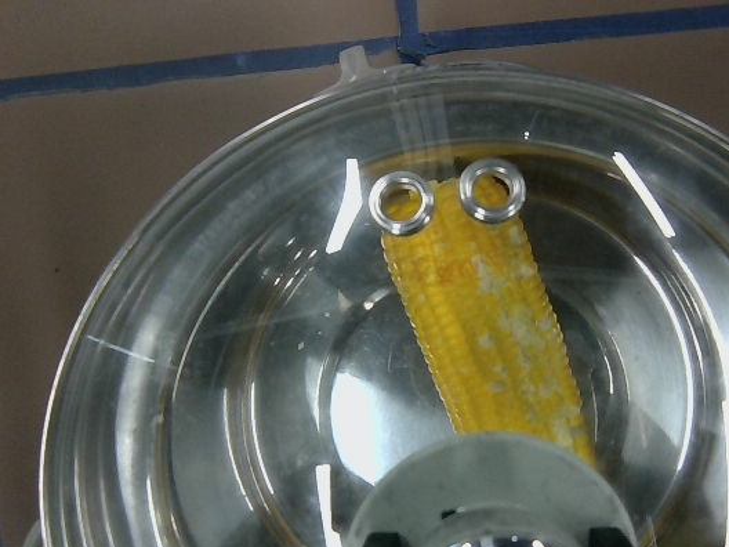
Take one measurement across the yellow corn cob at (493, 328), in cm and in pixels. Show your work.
True size ≈ 4.9 cm
Edge pixels: (424, 354), (551, 308)
Size in the image = √((551 - 424)² + (354 - 308)²) = 135 px
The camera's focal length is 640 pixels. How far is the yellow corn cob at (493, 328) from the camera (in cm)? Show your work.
Depth = focal length × true size / size in the image = 640 × 4.9 / 135 = 23.2 cm
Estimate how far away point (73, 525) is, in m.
0.188
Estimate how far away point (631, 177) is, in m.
0.201
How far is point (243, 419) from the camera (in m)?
0.253
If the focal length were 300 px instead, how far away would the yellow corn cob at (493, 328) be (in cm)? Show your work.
Depth = focal length × true size / size in the image = 300 × 4.9 / 135 = 10.9 cm
